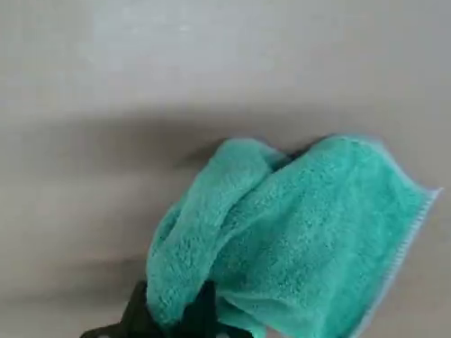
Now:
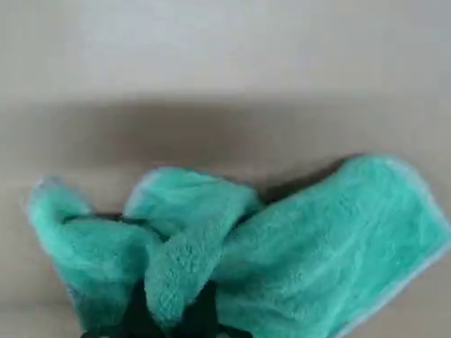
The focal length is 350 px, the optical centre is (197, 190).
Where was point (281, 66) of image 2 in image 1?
[274, 44]
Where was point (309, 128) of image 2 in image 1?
[303, 99]
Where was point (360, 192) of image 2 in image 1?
[353, 154]
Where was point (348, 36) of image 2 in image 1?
[332, 13]
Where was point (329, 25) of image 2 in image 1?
[315, 5]
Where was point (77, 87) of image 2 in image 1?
[94, 75]
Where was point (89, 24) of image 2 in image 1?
[102, 18]
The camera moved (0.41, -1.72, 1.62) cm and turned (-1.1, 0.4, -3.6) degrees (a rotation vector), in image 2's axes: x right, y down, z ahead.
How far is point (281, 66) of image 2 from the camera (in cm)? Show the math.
Same point in image 1: (274, 44)
Lens distortion: small
Without the rotation = (274, 44) rotated by (1.1, -0.4, 3.6) degrees = (281, 41)
Parallax in y = 41 - 66 = -25 px
Pixels from centre = 41 - 190 = -149 px
Depth = (focal length · move down - pixels from centre · move ahead) / parallax = (350 · (-1.72) - (-149) · 1.62) / (-25) = (-602 - (-241.38)) / (-25) = -360.62 / (-25) = 14.4 cm
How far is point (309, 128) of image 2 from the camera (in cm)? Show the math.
Same point in image 1: (303, 99)
Lens distortion: small
Without the rotation = (303, 99) rotated by (1.1, -0.4, 3.6) degrees = (307, 99)
Parallax in y = 99 - 128 = -29 px
Pixels from centre = 99 - 190 = -91 px
Depth = (focal length · move down - pixels from centre · move ahead) / parallax = (350 · (-1.72) - (-91) · 1.62) / (-29) = (-602 - (-147.42)) / (-29) = -454.58 / (-29) = 15.7 cm
